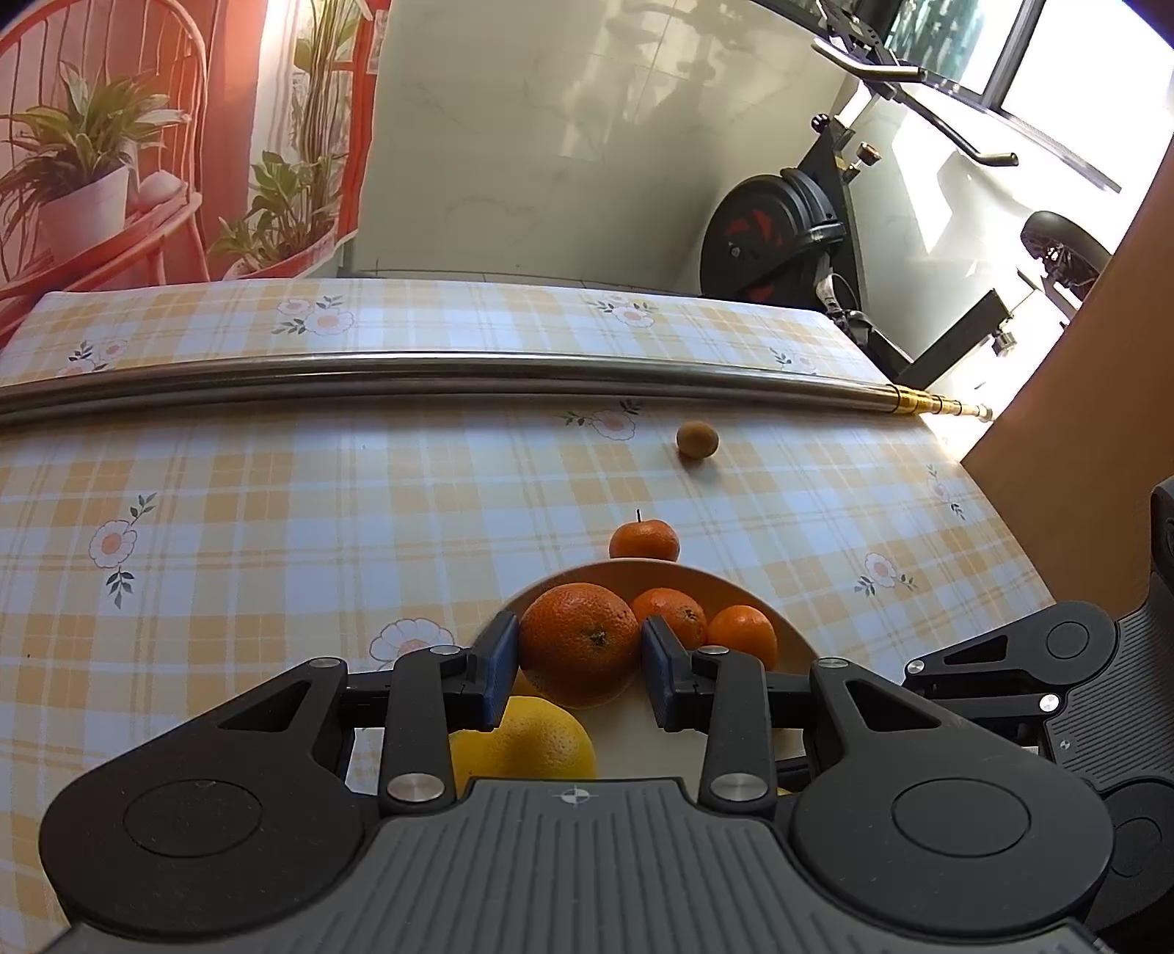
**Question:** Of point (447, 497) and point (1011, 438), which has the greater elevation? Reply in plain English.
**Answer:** Point (1011, 438) is higher.

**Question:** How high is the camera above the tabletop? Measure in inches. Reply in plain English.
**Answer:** It's 9.1 inches up.

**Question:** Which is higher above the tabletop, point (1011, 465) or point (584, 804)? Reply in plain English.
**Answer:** Point (584, 804) is higher.

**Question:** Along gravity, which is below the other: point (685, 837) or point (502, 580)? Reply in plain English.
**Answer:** It's point (502, 580).

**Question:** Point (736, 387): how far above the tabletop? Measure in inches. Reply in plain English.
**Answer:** Its height is 0.8 inches.

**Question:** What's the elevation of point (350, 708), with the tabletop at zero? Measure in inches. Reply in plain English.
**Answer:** It's 5.3 inches up.

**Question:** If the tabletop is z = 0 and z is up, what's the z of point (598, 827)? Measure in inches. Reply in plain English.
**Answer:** It's 6.6 inches up.

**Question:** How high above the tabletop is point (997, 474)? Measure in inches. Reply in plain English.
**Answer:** Its height is 0.6 inches.

